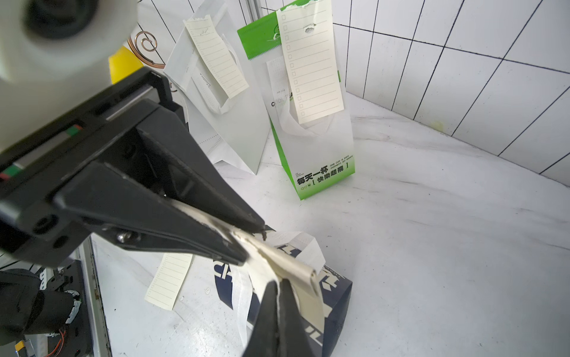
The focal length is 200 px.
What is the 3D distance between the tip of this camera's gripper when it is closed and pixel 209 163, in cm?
7.1

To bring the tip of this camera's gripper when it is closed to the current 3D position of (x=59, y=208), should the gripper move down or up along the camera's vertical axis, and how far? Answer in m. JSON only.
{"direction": "up", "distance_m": 0.040}

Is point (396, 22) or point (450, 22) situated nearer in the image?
point (450, 22)

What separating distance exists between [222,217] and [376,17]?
46.2 cm

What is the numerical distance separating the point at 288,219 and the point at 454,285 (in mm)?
259

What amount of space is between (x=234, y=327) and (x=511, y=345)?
0.358 metres

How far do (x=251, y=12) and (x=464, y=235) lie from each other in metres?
0.738

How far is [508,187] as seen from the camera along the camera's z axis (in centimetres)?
32.1

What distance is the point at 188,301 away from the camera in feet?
1.151

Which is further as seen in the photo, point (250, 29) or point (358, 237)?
point (358, 237)

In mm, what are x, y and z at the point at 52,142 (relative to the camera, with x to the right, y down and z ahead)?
(-94, -14, 84)

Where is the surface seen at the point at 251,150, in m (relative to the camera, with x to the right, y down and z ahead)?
(-0.056, -0.056, 0.437)

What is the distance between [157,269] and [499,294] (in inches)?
21.58

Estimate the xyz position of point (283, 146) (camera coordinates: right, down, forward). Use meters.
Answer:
(0.010, -0.047, 0.311)

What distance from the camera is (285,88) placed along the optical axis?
27.6 centimetres

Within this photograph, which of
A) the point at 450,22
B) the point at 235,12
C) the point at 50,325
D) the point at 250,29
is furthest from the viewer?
the point at 235,12

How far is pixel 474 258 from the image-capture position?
286 millimetres

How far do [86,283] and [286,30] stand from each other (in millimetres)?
563

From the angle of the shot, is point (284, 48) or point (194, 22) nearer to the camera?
point (284, 48)

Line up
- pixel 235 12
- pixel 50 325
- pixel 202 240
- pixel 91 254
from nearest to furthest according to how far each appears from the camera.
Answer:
pixel 202 240 < pixel 50 325 < pixel 91 254 < pixel 235 12

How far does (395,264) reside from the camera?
305mm

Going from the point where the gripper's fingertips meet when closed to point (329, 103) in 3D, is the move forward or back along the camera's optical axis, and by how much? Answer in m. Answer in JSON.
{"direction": "forward", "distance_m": 0.190}

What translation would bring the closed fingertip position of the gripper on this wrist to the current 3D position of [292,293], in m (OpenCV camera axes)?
(0.006, -0.006, -0.012)

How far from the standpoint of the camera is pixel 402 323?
27.0 centimetres

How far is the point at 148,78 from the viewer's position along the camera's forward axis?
0.393 feet

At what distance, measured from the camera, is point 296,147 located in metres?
0.316

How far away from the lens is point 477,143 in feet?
1.231
